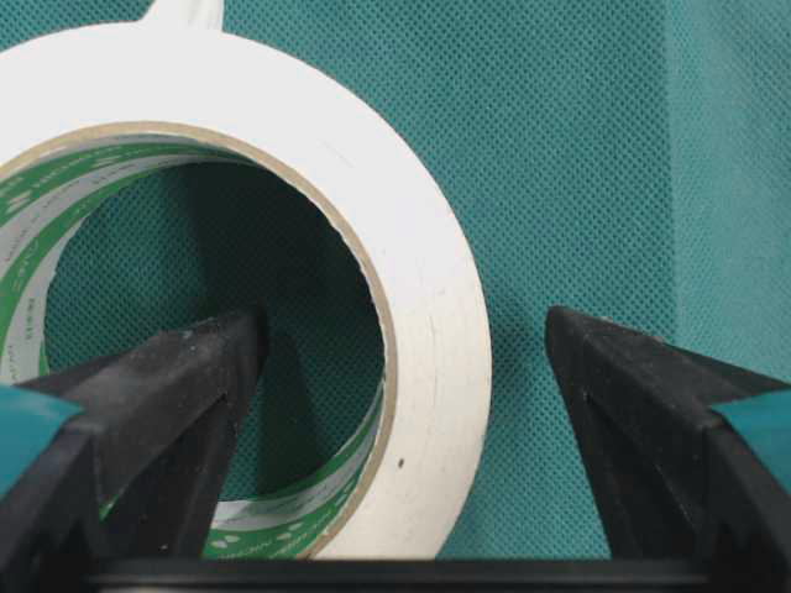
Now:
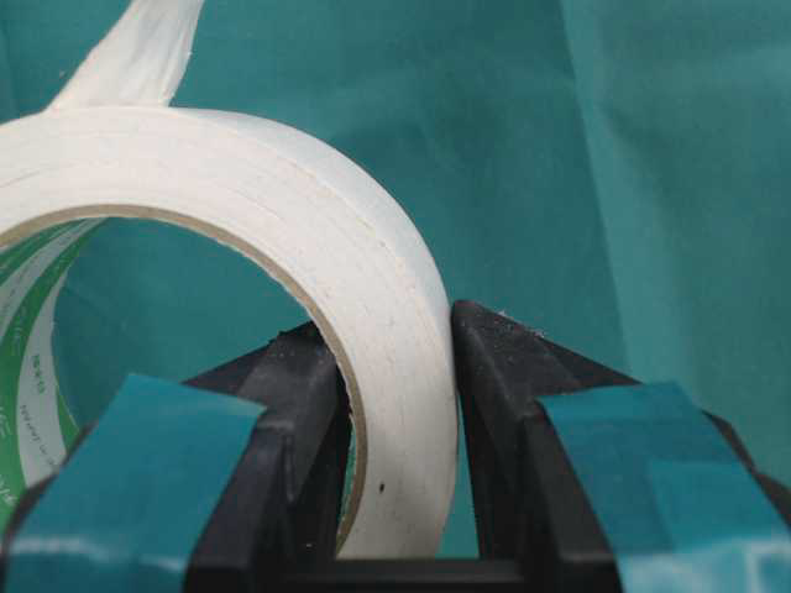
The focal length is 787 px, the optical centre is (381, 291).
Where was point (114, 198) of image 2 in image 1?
moved
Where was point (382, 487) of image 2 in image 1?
moved
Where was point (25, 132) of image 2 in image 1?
moved
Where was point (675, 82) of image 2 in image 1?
out of view
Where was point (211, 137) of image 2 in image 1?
moved
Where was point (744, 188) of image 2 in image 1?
out of view
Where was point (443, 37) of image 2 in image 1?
out of view
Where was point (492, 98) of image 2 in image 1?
out of view
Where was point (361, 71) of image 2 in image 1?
out of view
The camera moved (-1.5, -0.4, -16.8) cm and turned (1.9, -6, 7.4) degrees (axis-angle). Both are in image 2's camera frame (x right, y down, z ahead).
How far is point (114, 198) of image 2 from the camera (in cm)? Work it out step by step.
Match in image 1: it moved, so can't triangulate
Estimated depth ≈ 11.6 cm
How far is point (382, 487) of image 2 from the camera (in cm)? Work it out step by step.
Match in image 1: it moved, so can't triangulate
Estimated depth ≈ 12.9 cm
